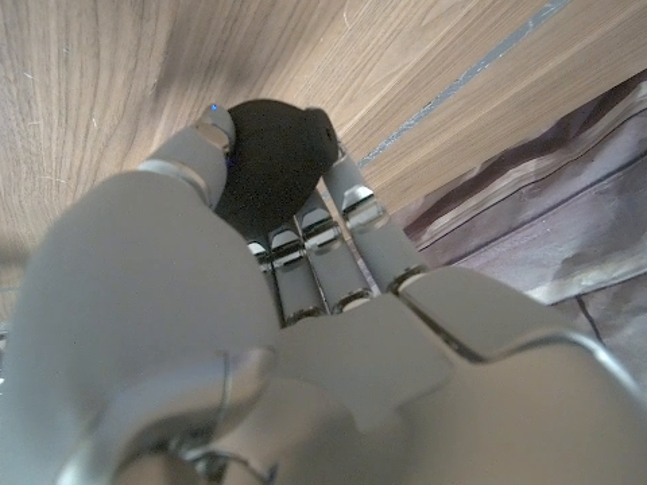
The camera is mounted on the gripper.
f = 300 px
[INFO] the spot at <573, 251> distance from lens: 473 millimetres
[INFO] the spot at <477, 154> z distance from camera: 505 millimetres
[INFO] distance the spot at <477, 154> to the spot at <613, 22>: 201 millimetres
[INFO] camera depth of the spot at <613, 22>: 313 millimetres
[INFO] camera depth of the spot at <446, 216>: 569 millimetres
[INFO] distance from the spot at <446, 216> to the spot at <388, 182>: 141 millimetres
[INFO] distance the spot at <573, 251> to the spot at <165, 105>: 543 millimetres
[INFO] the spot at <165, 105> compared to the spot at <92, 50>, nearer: the spot at <92, 50>
